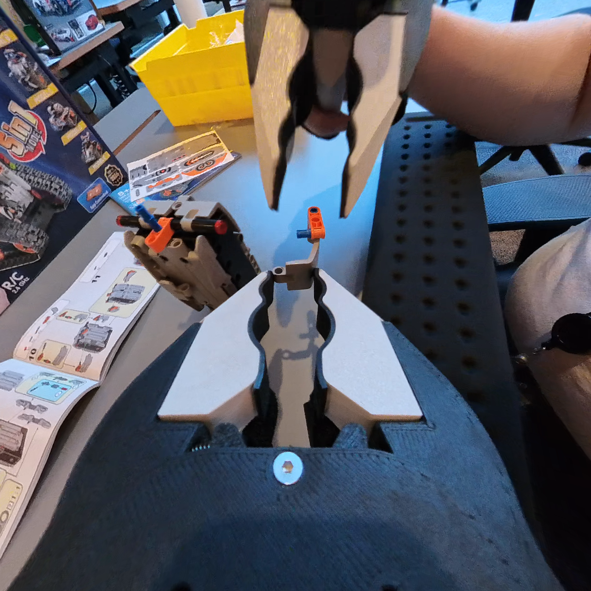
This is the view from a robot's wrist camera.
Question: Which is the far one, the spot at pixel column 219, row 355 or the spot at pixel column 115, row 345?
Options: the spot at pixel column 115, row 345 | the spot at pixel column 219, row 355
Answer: the spot at pixel column 115, row 345

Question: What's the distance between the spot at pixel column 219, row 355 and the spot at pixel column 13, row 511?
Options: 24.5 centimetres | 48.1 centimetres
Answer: 24.5 centimetres

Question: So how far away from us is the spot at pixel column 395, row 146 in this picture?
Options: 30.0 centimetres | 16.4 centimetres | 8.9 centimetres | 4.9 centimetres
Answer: 30.0 centimetres

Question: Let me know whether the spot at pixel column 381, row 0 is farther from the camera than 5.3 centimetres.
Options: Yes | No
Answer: Yes

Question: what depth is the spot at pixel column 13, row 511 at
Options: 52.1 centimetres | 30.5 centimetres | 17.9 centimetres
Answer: 17.9 centimetres

